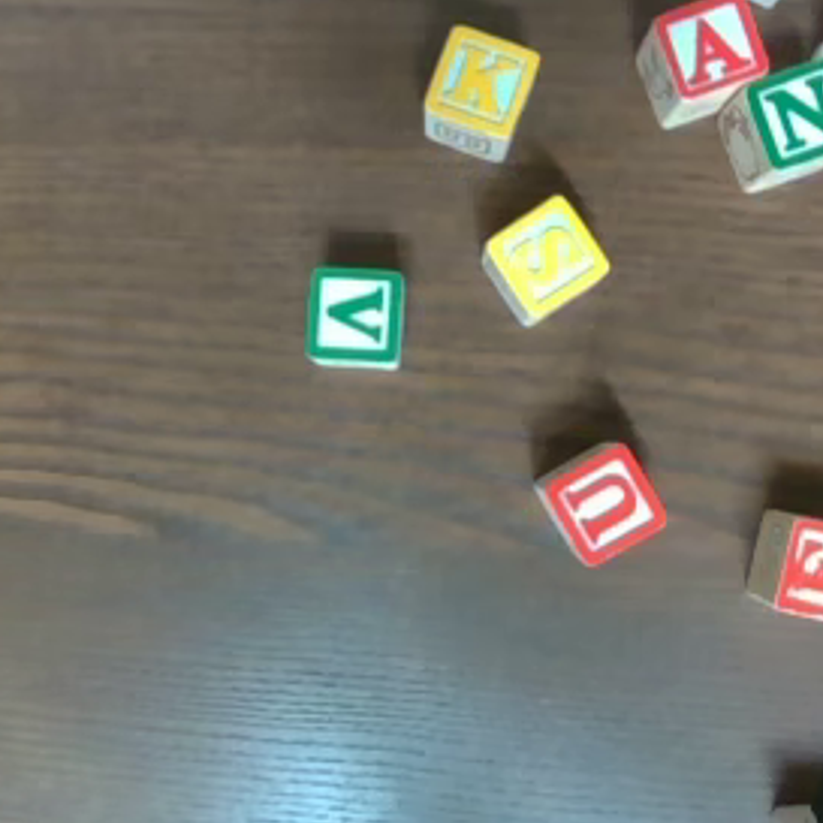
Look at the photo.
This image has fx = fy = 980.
Input: Would sliding the yellow-faced cube located at 547,260 leftward in the image start closing the horizontal gap to the green block located at 360,296? Answer in JSON.
Output: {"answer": "yes"}
Input: If a robot correctly reported which side of the yellow-faced cube located at 547,260 the green block located at 360,296 is on, what did it report, right or left? Answer in JSON.
Output: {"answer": "left"}
